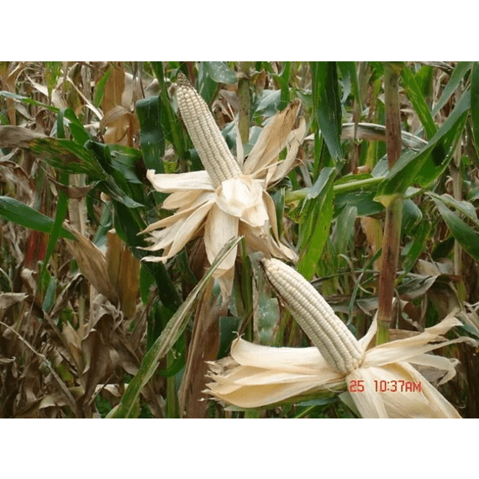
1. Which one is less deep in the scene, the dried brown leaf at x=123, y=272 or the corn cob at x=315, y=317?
the corn cob
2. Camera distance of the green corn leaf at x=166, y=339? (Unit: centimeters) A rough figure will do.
~150 centimeters
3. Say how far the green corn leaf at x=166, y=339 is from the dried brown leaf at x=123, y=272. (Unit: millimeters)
~363 millimeters
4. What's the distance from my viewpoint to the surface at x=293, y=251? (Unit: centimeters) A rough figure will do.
~169 centimeters
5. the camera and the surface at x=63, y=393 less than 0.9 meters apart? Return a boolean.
false
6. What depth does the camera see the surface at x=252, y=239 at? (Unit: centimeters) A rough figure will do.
~162 centimeters
